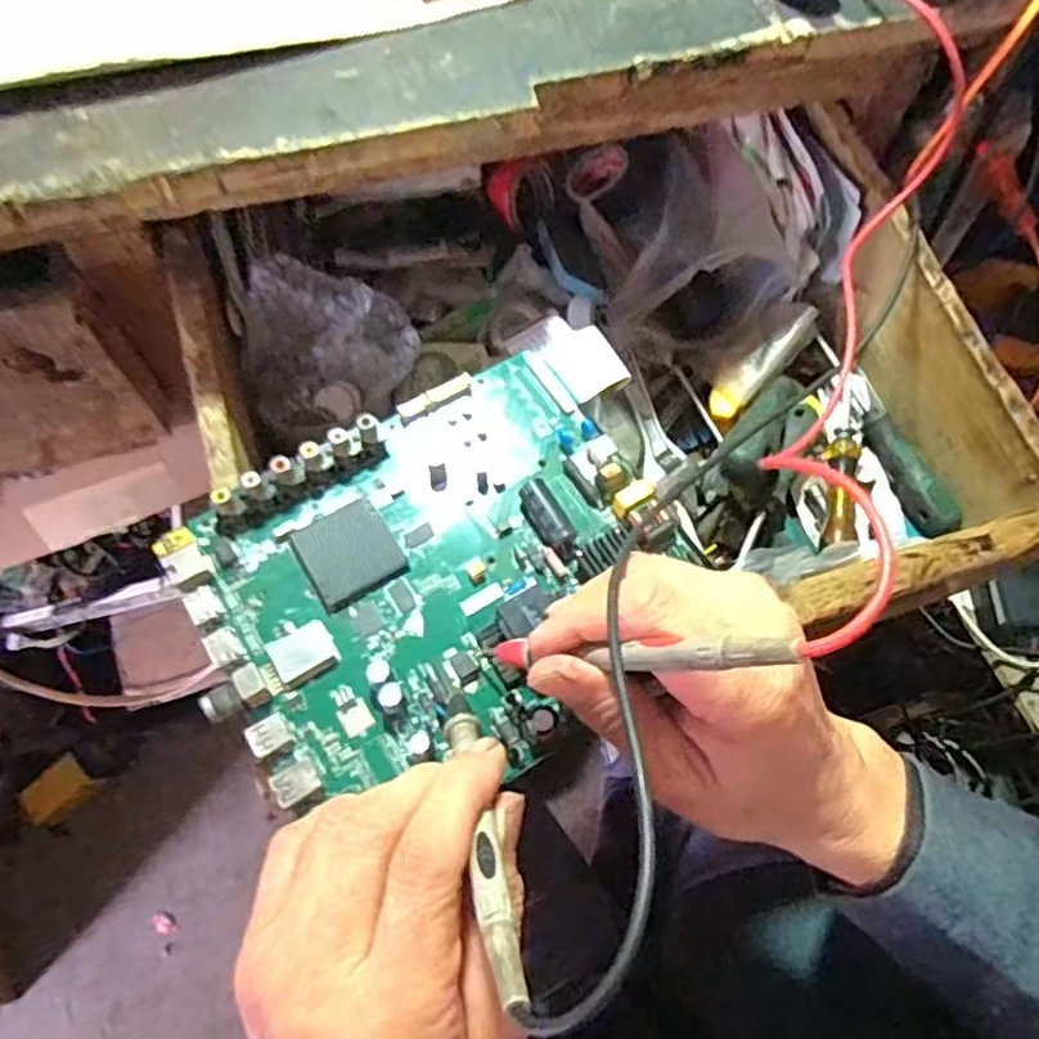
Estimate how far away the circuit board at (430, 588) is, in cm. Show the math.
Edge pixels: (199, 705), (654, 485)
Real span ≈ 22.0 cm
Span in the image = √((654 - 199)² + (705 - 485)²) = 505 px
Focal length ≈ 740 px
Distance = focal length × real span / span in the image = 740 × 22.0 / 505 = 32.2 cm
